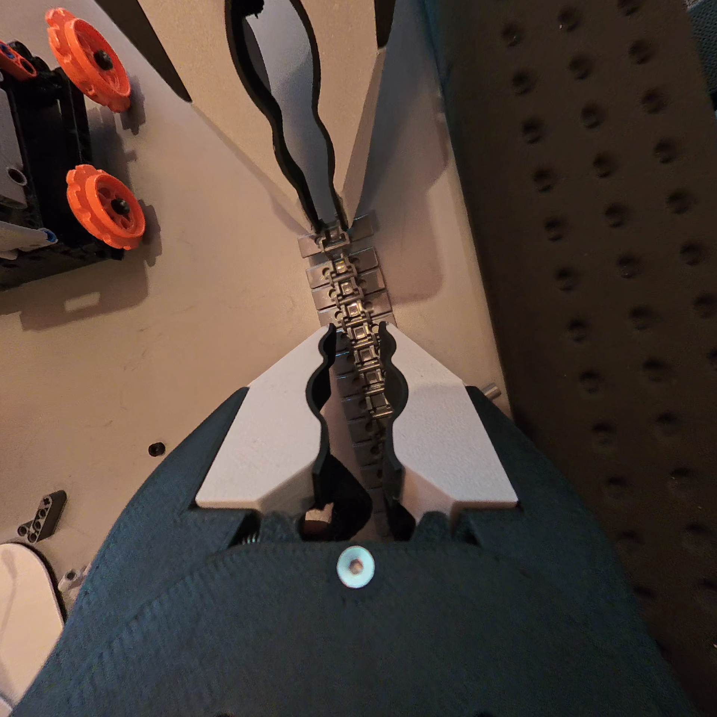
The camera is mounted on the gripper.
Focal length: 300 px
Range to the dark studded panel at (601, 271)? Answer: Its depth is about 12.4 centimeters.
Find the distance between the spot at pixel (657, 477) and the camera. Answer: Looks like 11.9 centimeters.
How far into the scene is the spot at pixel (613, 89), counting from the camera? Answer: The camera is 12.4 centimeters from the spot at pixel (613, 89).
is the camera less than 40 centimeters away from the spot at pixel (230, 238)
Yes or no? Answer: yes
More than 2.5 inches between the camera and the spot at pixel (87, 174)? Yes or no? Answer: yes
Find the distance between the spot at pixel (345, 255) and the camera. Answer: 15.8 centimeters, roughly.
